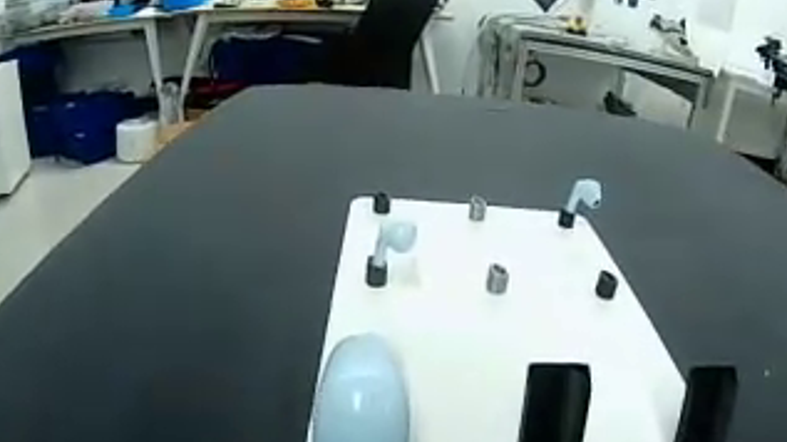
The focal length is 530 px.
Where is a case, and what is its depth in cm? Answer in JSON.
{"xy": [361, 433], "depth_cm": 11.1}
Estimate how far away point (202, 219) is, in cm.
32.1
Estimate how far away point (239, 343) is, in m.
0.224
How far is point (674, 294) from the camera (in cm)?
28.7
